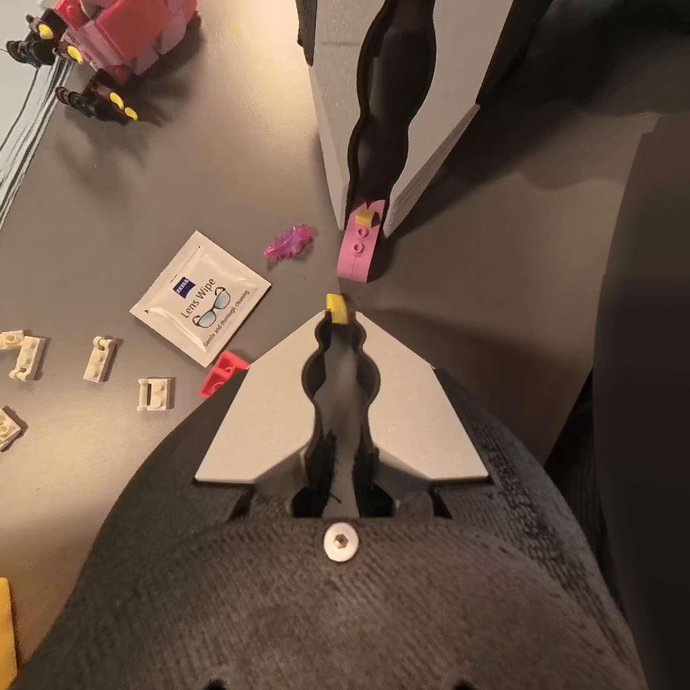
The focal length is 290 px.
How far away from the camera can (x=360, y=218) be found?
14.0 cm

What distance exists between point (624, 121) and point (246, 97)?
0.702ft

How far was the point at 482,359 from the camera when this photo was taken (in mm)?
153

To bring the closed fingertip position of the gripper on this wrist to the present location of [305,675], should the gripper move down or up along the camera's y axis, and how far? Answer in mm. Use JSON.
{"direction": "down", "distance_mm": 58}

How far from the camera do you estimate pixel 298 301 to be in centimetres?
15.5

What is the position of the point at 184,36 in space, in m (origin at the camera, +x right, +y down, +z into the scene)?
(-0.091, -0.176, 0.165)

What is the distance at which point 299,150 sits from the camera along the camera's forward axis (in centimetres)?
16.1

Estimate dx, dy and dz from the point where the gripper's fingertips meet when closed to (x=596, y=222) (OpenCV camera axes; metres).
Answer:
(0.138, -0.052, 0.007)

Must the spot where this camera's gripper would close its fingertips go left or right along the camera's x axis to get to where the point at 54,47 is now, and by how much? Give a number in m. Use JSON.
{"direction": "left", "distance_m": 0.130}

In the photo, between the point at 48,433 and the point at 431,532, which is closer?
the point at 431,532

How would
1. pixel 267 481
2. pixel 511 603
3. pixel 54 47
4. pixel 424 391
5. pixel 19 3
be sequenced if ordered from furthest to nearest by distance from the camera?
1. pixel 19 3
2. pixel 54 47
3. pixel 424 391
4. pixel 267 481
5. pixel 511 603

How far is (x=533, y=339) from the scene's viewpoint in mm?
154

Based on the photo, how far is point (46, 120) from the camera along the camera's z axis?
0.524ft

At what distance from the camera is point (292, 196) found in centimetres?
15.9

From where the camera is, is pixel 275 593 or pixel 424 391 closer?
pixel 275 593

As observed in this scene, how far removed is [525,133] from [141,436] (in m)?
0.264

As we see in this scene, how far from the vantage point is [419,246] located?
158 millimetres

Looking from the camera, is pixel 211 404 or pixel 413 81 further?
pixel 413 81

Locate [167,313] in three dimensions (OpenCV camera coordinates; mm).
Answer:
(-93, -17, 151)

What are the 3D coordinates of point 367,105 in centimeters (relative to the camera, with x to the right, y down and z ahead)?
(1.0, -10.1, 12.2)

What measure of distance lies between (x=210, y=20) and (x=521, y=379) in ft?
0.871

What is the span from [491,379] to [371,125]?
0.509ft

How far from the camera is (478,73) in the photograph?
0.104 m

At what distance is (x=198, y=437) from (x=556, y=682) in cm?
7.6

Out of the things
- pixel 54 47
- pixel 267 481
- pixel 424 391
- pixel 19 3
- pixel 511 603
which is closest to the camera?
pixel 511 603

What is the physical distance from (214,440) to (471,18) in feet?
0.508

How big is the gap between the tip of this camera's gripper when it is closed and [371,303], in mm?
16
